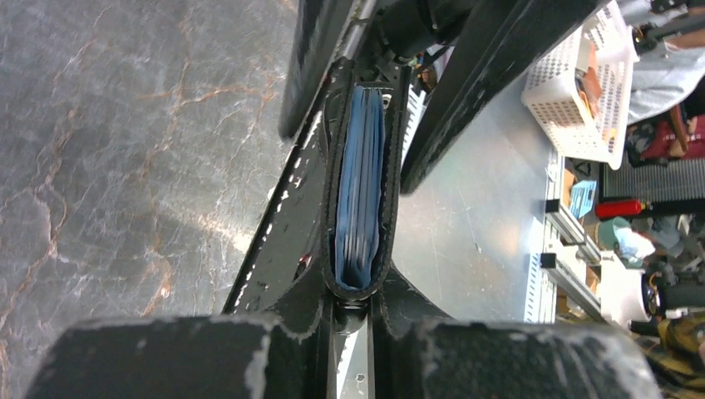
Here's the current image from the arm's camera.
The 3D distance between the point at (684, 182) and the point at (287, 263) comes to 419.7 centimeters.
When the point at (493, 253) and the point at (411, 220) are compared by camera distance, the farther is the point at (493, 253).
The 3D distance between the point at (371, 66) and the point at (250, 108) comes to 15.8 centimeters.
